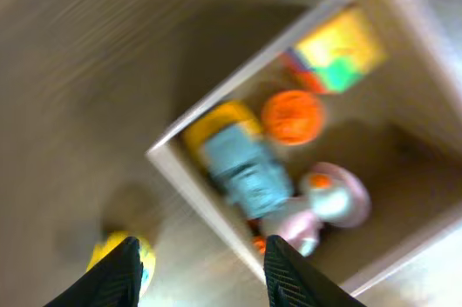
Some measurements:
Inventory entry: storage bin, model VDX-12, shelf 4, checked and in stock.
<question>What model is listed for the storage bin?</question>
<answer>VDX-12</answer>
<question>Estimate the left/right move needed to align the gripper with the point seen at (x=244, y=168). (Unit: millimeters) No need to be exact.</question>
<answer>Right by 31 millimeters.</answer>
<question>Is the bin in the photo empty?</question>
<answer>No, it isn't.</answer>
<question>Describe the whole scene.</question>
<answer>A blurry view looks down at a pale open box on a dark brownish surface, with several colorful items inside it. Another small object lies outside the box, and two dark gripper fingers show at the bottom edge.</answer>
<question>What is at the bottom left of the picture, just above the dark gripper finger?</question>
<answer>It is a small, blurry yellow object with a whitish part, lying on the dark surface.</answer>
